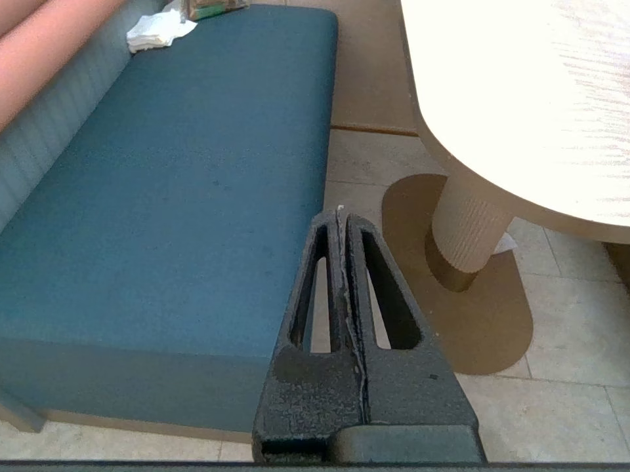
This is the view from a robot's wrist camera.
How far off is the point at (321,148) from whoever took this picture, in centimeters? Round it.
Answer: around 90 cm
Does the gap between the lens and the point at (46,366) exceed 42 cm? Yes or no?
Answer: yes
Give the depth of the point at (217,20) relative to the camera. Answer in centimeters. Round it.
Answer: around 125 cm
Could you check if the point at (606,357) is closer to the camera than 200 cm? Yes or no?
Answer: yes
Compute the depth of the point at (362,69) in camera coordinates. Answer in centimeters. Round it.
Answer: around 157 cm
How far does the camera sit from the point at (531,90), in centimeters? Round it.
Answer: around 48 cm
